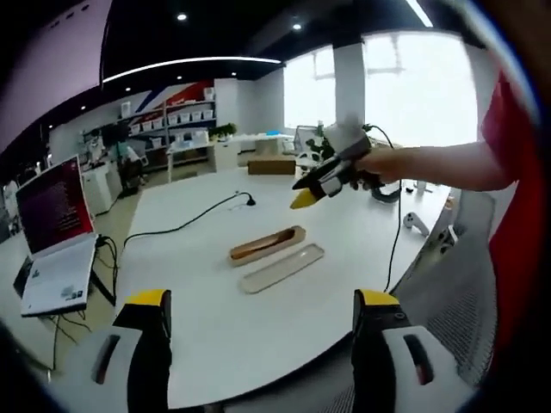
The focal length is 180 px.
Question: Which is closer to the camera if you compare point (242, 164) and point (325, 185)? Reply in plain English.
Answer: Going with point (325, 185).

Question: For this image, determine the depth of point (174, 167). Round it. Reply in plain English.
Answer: Looks like 4.63 meters.

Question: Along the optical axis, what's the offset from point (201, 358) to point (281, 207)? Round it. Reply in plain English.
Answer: Estimated 0.51 meters.

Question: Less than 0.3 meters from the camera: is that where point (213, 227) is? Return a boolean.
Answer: False

